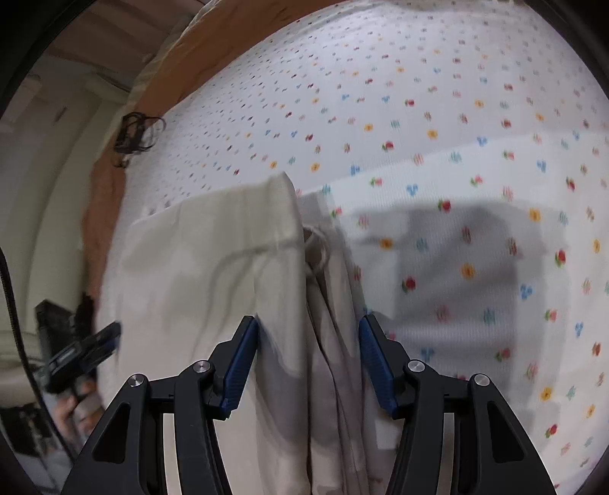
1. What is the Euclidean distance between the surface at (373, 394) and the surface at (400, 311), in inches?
approx 1.8 in
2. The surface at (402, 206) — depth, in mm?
119 mm.
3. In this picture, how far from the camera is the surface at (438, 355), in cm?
Maybe 9.2 cm.
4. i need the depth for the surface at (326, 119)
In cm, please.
16.5 cm.
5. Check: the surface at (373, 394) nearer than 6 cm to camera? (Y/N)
N.
